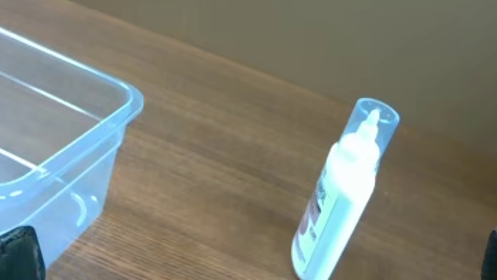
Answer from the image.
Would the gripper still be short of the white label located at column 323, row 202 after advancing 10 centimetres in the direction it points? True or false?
True.
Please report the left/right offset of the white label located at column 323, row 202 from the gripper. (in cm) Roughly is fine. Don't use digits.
Three centimetres to the right.
